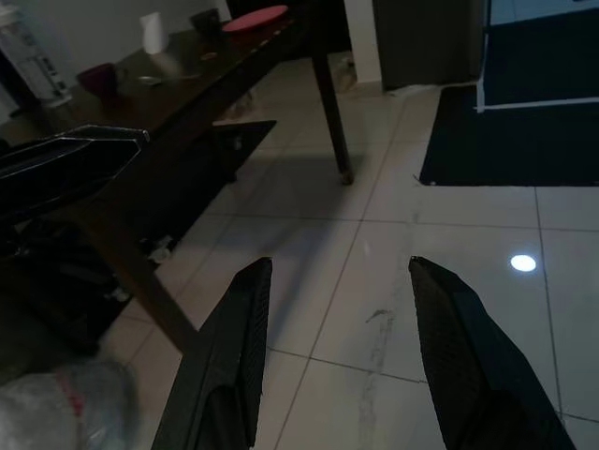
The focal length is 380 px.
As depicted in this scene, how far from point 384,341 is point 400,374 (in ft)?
0.304

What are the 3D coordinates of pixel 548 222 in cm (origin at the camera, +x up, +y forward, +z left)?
(-0.7, 107.3, -71.0)

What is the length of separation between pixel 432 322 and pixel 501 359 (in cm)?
2.0

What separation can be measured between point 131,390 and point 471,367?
1179mm

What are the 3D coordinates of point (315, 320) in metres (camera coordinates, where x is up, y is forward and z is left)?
(-0.275, 1.043, -0.043)

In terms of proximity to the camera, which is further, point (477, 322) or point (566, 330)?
point (566, 330)

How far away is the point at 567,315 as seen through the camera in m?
0.862

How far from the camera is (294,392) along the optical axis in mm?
905

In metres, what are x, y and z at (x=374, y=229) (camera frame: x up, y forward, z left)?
(-0.029, 1.254, -0.247)

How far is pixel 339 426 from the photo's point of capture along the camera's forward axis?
81.8 cm

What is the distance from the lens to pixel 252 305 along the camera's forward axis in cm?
8.3

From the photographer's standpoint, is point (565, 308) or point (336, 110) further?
point (336, 110)

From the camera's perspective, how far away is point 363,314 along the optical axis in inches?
39.84

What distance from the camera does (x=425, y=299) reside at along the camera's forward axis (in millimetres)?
98

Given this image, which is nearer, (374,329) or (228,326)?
(228,326)

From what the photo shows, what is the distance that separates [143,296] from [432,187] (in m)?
1.037

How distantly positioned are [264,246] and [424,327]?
49.91 inches

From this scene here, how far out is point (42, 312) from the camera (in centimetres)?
103.3

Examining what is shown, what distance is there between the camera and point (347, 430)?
0.807 m

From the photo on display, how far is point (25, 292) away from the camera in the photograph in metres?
0.989

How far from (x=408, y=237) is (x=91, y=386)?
986mm

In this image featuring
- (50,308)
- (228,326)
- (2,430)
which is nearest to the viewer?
(228,326)

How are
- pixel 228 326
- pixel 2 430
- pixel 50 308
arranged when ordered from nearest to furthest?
pixel 228 326 < pixel 2 430 < pixel 50 308
